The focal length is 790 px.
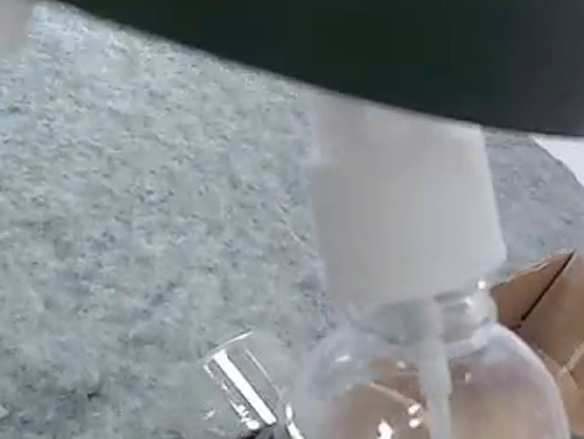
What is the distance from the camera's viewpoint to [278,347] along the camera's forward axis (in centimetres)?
30.7

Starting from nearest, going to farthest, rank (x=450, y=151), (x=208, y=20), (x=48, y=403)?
1. (x=208, y=20)
2. (x=450, y=151)
3. (x=48, y=403)

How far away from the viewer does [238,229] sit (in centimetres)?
35.5

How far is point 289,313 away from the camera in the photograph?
0.324m

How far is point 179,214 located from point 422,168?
271 mm

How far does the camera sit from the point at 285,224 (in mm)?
370

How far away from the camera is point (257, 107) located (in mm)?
446

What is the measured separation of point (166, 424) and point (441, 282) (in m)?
0.190

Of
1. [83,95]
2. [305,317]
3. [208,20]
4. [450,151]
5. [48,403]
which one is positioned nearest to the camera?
[208,20]

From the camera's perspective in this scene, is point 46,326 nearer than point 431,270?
No

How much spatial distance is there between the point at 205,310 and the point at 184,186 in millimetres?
78

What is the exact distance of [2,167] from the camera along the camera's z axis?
33.7cm

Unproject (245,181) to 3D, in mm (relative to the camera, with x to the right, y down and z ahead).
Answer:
(-22, -18, 387)

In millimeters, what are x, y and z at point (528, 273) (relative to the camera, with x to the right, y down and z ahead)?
(100, 23, 325)

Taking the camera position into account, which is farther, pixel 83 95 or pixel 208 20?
pixel 83 95

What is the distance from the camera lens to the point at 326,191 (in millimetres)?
90

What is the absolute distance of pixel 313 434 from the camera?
0.361ft

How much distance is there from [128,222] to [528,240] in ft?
0.751

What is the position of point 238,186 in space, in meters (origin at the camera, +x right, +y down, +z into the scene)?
(-0.025, -0.015, 0.381)

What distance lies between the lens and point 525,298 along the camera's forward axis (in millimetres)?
343

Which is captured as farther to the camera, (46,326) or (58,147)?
(58,147)

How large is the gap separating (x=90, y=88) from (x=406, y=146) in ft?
1.112

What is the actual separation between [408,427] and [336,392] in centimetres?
1.2
